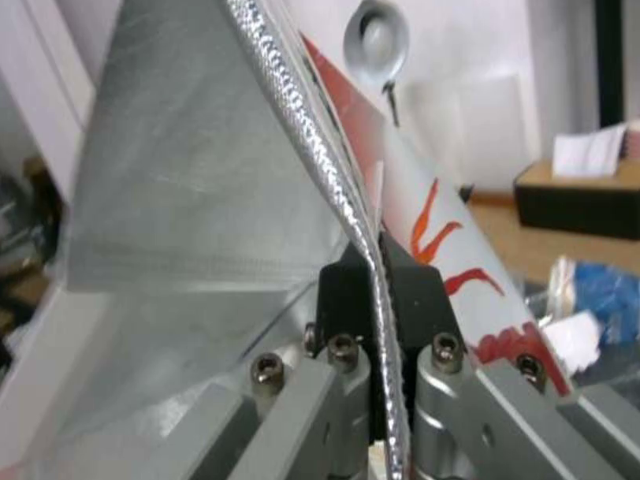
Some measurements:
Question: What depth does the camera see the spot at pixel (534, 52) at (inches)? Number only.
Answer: 29.1

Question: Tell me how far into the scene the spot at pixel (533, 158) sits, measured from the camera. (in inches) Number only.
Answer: 30.9

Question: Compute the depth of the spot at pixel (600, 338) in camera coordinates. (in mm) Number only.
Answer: 465

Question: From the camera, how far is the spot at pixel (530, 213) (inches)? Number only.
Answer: 29.7

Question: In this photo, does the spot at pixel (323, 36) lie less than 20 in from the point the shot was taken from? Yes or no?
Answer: no

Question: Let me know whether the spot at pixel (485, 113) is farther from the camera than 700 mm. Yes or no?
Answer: yes

